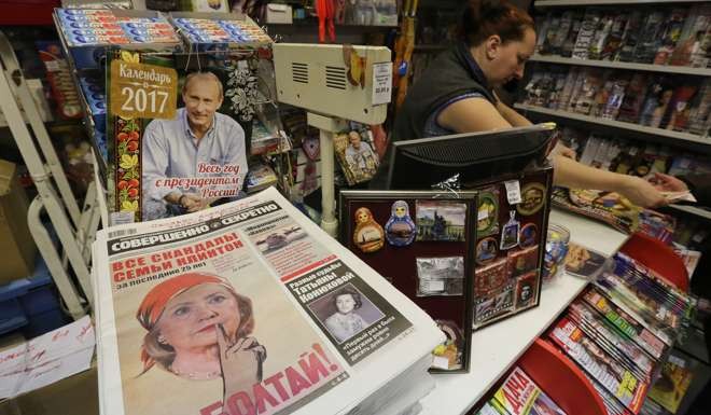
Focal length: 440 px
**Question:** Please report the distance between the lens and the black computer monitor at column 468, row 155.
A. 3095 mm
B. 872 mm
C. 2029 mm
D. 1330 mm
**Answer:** B. 872 mm

